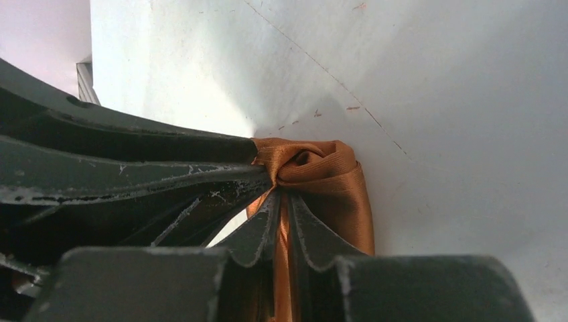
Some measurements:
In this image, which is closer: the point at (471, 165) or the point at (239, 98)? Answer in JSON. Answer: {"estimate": "point at (471, 165)"}
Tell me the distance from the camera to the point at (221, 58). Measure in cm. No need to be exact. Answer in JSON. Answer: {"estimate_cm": 18}
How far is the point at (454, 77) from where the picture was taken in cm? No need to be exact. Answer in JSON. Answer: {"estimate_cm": 9}
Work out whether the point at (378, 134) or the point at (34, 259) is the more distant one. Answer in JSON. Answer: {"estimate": "point at (378, 134)"}
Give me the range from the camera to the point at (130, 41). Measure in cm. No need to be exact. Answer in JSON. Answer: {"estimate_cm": 28}
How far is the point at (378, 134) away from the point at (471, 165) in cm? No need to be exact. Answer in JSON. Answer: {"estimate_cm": 3}
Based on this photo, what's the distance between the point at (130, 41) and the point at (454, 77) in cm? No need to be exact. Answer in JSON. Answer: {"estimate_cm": 30}
